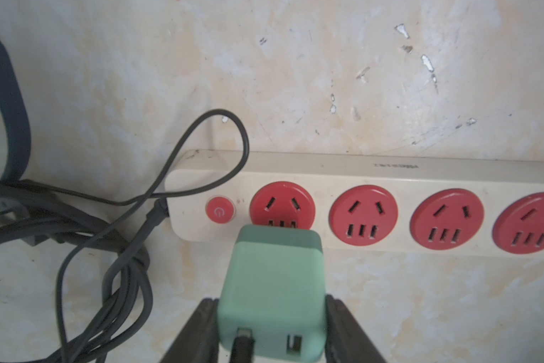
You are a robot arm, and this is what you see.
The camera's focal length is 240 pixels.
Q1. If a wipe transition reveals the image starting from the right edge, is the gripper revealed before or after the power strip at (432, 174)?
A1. After.

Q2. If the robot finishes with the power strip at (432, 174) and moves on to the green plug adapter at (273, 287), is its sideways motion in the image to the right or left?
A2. Left.

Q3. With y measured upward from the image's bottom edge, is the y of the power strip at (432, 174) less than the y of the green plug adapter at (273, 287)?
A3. No.

